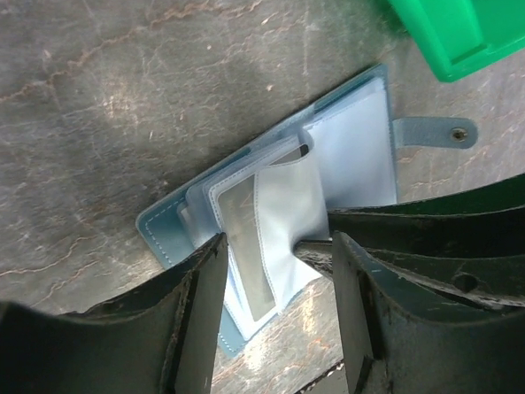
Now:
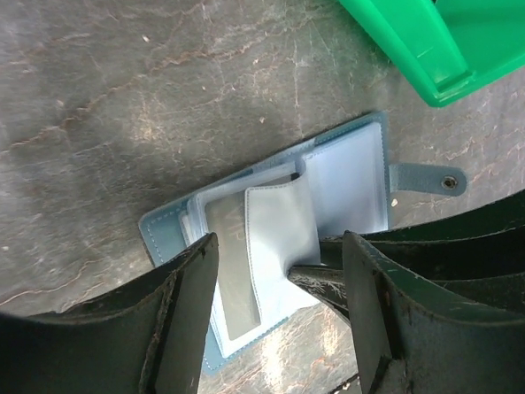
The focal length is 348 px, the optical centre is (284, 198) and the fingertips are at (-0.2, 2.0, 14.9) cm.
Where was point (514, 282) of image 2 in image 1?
out of view
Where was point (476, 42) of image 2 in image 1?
[492, 14]
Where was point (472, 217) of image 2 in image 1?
[491, 191]
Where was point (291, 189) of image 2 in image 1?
[300, 166]
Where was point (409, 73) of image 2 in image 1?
[424, 43]
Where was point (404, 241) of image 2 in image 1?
[418, 214]
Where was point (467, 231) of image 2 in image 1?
[485, 205]
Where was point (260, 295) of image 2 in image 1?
[272, 278]
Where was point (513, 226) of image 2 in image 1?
out of view
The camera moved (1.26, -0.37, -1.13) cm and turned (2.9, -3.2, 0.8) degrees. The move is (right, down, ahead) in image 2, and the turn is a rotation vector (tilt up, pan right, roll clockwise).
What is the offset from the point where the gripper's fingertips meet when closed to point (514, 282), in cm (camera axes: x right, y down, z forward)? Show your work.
In image 1: out of view, so can't triangulate
Depth ≈ 13.5 cm
Right of the camera ≈ 9.1 cm
Down from the camera ≈ 3.3 cm
Offset = (right, down, depth) − fingertips = (9.1, 3.3, 13.5) − (-0.2, 2.0, 14.9) = (9.3, 1.3, -1.4) cm
Between the fingers? no
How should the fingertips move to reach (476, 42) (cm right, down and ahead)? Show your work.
In image 1: (492, 14)
Lens distortion: small
Without the rotation = (492, 14) rotated by (-2.9, 3.2, -0.8) degrees = (511, 27)
Disparity in x = 511 − 476 = 35 px
Pixels from centre = 511 − 284 = 227 px
Depth = (focal length × move right − pixels from centre × move ahead) ÷ disparity = (348 × 1.26 − 227 × (-1.13)) ÷ 35 = (438.48 − (-256.51)) ÷ 35 = 694.99 ÷ 35 = 19.9 cm
Right of the camera ≈ 11.2 cm
Down from the camera ≈ -9.0 cm
Offset = (right, down, depth) − fingertips = (11.2, -9.0, 19.9) − (-0.2, 2.0, 14.9) = (11.4, -11.0, 5.0) cm
Between the fingers? no
